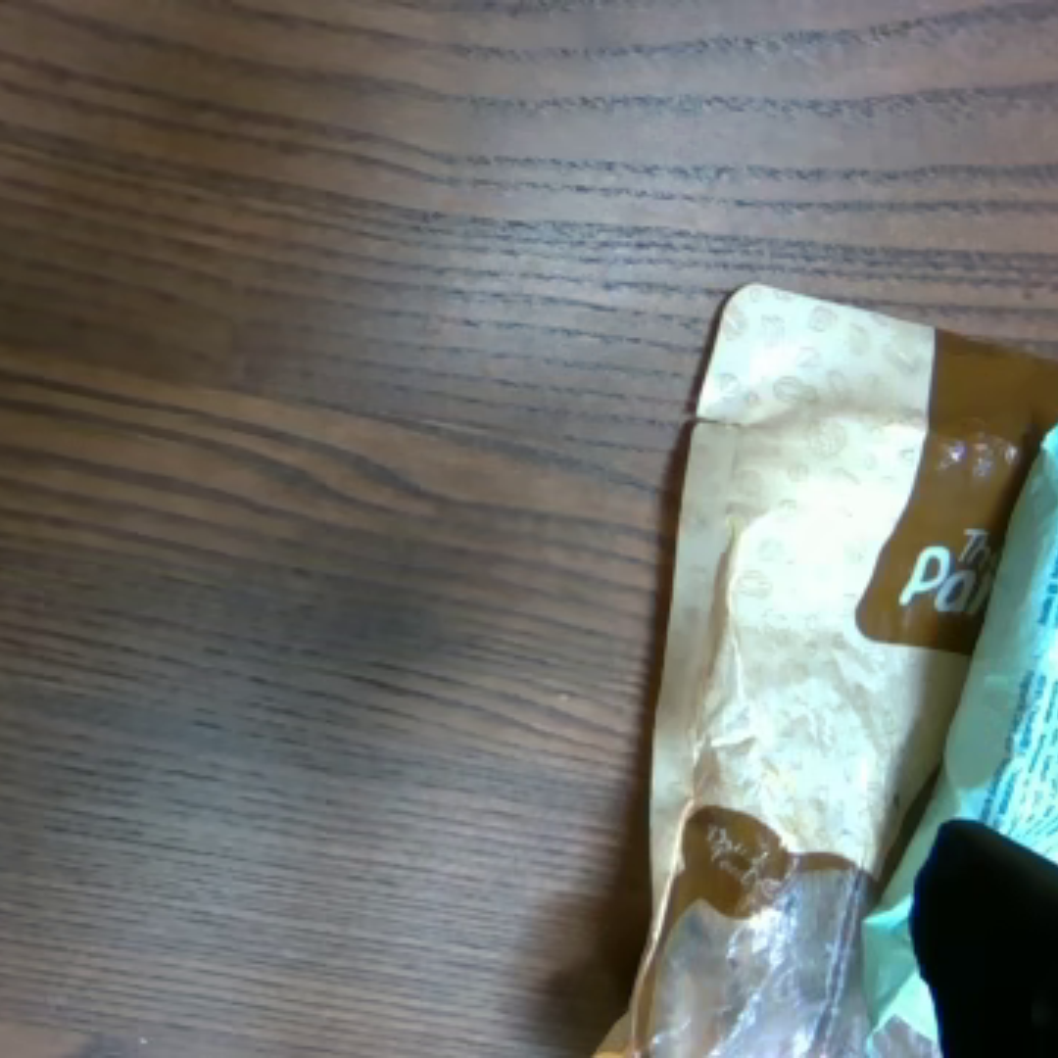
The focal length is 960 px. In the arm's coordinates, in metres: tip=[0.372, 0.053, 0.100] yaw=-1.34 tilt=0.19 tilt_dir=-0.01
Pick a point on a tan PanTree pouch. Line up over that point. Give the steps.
Tan PanTree pouch: pixel (874, 424)
Going straight down, the gripper lands at: (394, 555)
Gap right in the image ≈ 0.094 m
Gap up in the image ≈ 0.029 m
Image right, in the arm's axes = (cos(yaw), sin(yaw)) = (cos(-1.34), sin(-1.34)) = (0.229, -0.973)
Image up, in the arm's axes = (-sin(yaw), cos(yaw)) = (0.973, 0.229)
Move = gap right × image right + gap up × image up = 0.094 × (0.229, -0.973) + 0.029 × (0.973, 0.229) = (0.050, -0.085) m
New position = tip + move = (0.372, 0.053) + (0.050, -0.085) = (0.422, -0.032) m
Distance to move = √(0.050² + (-0.085)²) = 0.099 m
Lined up already (within 0.02 m)? 0.099 ≥ 0.02, so no
